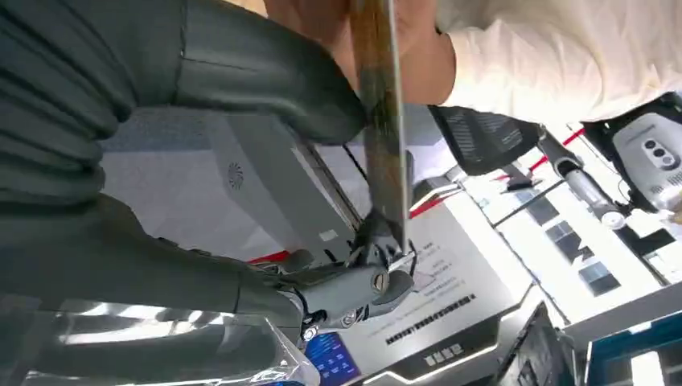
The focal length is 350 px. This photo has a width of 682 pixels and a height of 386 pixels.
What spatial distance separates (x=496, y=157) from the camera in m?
0.781

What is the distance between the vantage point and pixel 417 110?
2.996 metres

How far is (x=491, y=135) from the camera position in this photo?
77.7 cm

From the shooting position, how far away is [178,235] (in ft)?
8.091

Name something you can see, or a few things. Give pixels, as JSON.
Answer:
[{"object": "thin card", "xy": [379, 120]}]

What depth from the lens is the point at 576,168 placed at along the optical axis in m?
1.548
